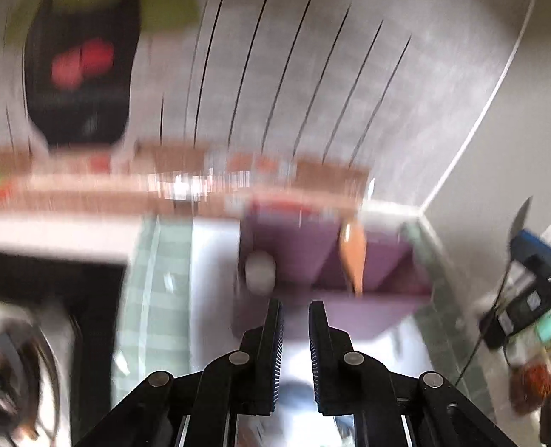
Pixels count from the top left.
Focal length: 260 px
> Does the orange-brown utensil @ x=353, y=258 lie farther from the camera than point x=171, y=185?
no
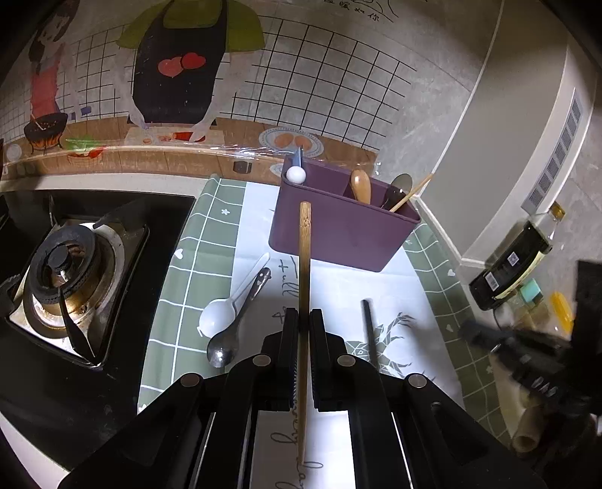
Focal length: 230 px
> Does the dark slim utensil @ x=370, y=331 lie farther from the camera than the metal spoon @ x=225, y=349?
yes
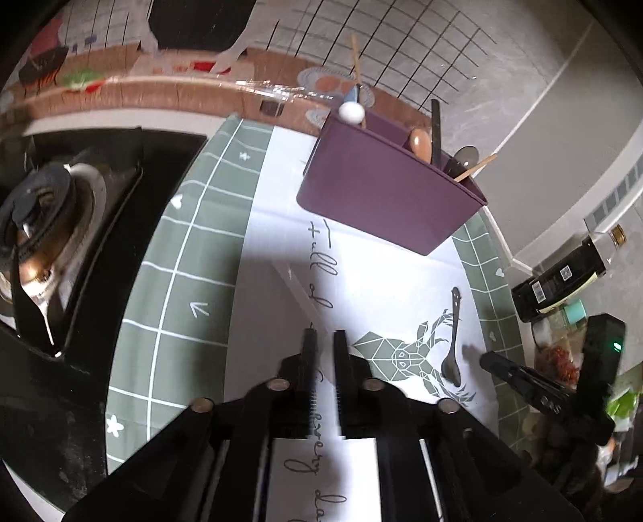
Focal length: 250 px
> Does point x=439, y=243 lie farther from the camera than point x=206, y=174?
yes
